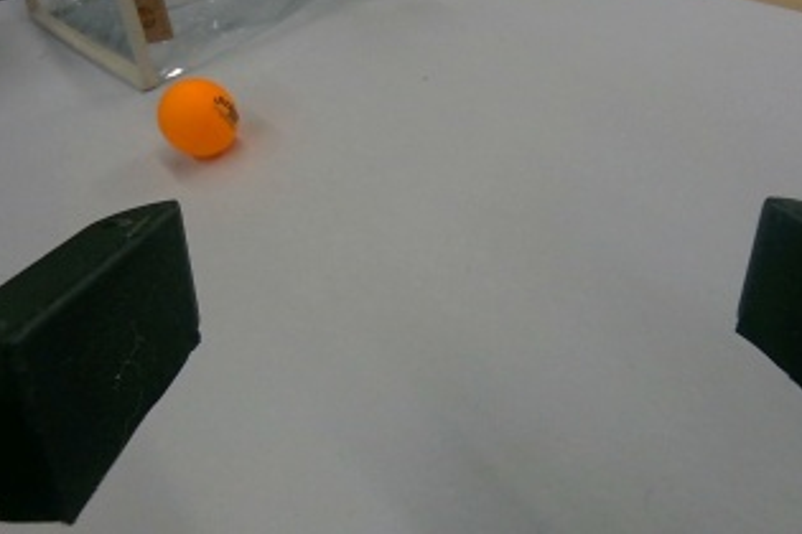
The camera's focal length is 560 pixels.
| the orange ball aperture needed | 4 centimetres |
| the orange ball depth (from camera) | 28 centimetres |
